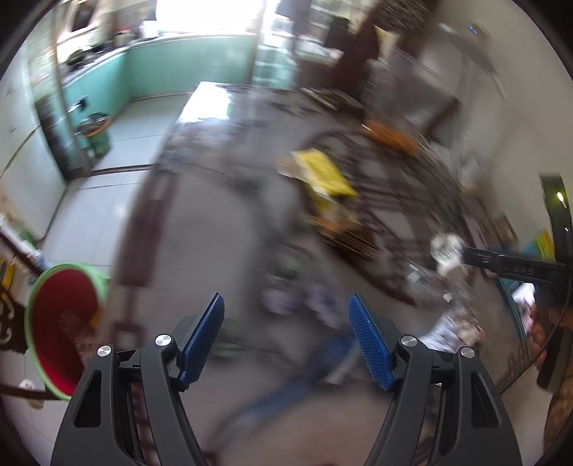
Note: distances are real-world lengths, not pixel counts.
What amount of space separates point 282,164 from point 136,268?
264 mm

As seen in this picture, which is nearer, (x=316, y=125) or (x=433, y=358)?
(x=433, y=358)

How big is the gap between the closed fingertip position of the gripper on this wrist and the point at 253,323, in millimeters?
96

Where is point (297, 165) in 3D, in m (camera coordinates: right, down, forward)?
(0.016, -0.122, 0.339)

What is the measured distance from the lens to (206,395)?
0.520 feet

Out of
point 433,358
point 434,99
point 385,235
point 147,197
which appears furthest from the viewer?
point 434,99

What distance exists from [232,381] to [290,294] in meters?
0.110

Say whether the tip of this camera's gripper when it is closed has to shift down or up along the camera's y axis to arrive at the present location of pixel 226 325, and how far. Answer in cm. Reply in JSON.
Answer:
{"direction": "down", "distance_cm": 4.8}

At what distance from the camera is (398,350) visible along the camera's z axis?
0.226 ft

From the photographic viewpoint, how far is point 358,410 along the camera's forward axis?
17.4 centimetres

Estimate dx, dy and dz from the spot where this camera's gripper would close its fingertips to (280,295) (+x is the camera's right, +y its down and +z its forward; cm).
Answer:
(-0.7, 2.3, 9.8)

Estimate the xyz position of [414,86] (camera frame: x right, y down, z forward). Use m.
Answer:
(0.323, -0.392, 0.385)

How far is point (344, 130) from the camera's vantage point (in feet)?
1.534

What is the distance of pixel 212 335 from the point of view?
9.3 centimetres

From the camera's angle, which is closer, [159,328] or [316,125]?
[159,328]

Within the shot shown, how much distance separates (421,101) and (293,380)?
0.629 metres

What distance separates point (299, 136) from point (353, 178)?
141 mm

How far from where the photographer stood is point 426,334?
23.5 cm

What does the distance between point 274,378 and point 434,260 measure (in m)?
0.303

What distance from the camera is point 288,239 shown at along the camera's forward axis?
10.56 inches

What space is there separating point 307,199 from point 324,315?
163 millimetres

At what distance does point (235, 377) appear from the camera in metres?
0.175

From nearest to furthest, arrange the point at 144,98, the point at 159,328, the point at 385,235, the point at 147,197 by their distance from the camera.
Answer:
the point at 159,328, the point at 147,197, the point at 385,235, the point at 144,98

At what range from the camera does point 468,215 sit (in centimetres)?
42.3

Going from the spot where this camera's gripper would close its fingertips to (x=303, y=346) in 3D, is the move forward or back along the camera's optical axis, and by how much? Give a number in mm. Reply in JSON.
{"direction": "forward", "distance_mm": 74}

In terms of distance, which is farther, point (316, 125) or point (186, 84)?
point (186, 84)

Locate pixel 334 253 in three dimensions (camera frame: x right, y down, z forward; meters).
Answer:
(0.059, 0.015, 0.272)
